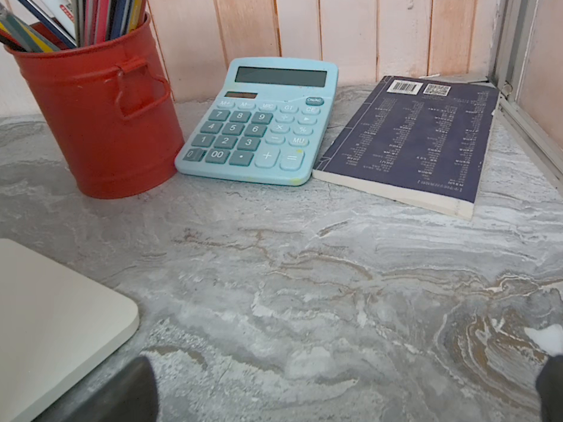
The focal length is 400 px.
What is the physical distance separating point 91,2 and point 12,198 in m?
0.185

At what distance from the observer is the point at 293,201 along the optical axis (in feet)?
1.072

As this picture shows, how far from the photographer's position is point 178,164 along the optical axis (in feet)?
1.196

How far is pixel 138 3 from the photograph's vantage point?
0.966 feet

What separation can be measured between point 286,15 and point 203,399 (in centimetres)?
37.8

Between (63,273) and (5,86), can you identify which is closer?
(63,273)

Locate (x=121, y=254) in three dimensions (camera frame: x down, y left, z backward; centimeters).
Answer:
(2.6, 10.9, -31.6)

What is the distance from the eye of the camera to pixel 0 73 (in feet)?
1.736

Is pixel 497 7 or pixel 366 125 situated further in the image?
pixel 497 7

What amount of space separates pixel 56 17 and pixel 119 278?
0.194 metres

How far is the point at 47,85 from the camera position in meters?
0.307

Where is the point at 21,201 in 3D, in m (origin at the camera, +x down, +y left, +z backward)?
(-0.011, 0.211, -0.381)

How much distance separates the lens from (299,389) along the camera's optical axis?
0.721 ft

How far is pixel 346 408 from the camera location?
8.20 inches

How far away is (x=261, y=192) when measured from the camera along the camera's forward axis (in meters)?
0.339

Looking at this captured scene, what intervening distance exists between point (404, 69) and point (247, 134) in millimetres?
236

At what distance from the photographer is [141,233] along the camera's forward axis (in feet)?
1.077

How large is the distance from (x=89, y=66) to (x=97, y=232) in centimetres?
11.5

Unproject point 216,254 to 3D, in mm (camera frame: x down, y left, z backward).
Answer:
(26, 42, -300)

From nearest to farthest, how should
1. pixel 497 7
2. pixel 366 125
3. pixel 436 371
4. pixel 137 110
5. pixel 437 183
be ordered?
pixel 436 371, pixel 437 183, pixel 137 110, pixel 366 125, pixel 497 7

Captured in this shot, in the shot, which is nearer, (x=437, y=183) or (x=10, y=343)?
(x=10, y=343)

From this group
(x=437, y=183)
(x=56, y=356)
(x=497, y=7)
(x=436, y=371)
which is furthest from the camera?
(x=497, y=7)

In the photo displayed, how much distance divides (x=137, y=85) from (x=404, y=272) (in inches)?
9.25
